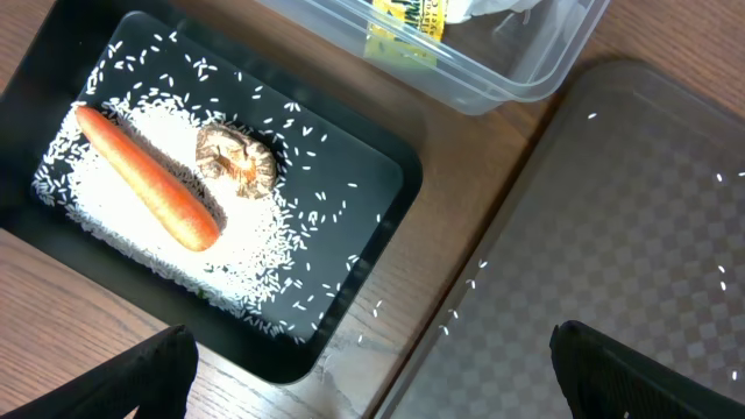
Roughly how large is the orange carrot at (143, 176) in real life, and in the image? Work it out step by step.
Real size ~ 13.9 cm
Edges: (76, 109), (212, 245)
Size in pixels = sqrt((212 - 76)**2 + (245 - 109)**2) = 192 px
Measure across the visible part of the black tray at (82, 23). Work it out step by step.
Real size ~ 20.2 cm
Edges: (122, 296), (259, 58)
Size in pixels = sqrt((259 - 122)**2 + (296 - 58)**2) = 275 px
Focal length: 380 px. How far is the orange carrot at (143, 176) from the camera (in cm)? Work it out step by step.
Distance = focal length * real size / size in pixels = 380 * 13.9 / 192 = 27.5 cm
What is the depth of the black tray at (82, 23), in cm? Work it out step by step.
Distance = focal length * real size / size in pixels = 380 * 20.2 / 275 = 27.9 cm
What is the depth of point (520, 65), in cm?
28.1
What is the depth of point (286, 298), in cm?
29.2
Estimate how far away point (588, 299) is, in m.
0.291
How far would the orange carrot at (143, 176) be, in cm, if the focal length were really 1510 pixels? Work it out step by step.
Distance = focal length * real size / size in pixels = 1510 * 13.9 / 192 = 109.3 cm
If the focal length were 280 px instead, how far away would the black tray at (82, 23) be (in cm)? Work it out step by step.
Distance = focal length * real size / size in pixels = 280 * 20.2 / 275 = 20.6 cm
